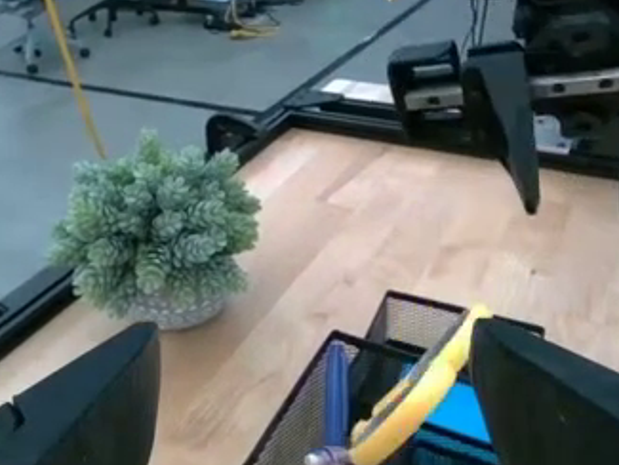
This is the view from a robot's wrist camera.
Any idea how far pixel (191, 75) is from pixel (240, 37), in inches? I get 29.4 in.
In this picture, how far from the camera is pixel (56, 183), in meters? About 2.546 m from the camera.
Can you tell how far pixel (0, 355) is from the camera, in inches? Estimated at 18.1 in.
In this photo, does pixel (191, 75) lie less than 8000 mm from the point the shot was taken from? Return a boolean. true
